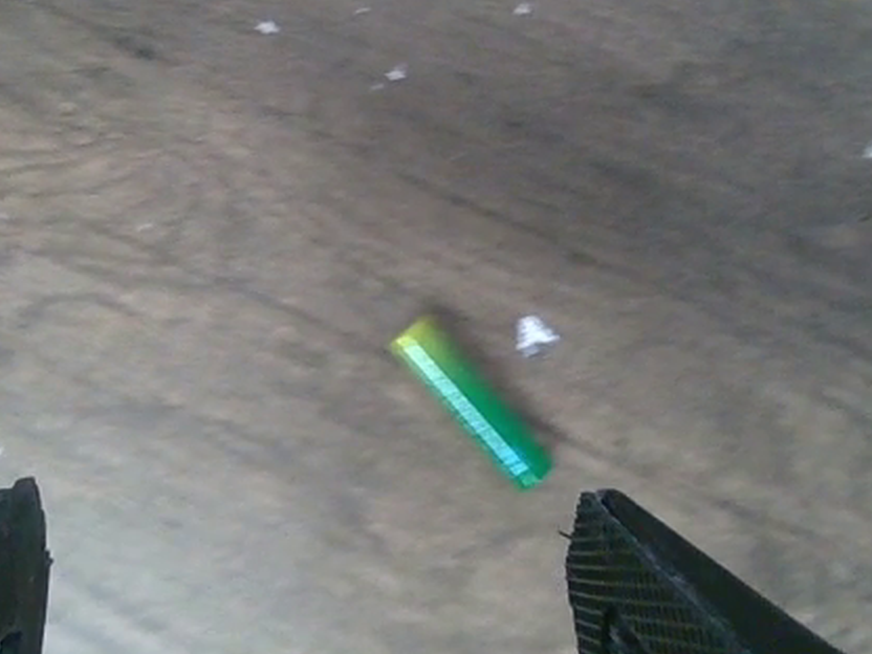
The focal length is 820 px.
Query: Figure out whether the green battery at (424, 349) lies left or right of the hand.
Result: Measured against the claw, the green battery lies right.
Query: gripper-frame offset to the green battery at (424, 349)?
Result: Move 0.020 m to the right, 0.025 m down and 0.081 m forward.
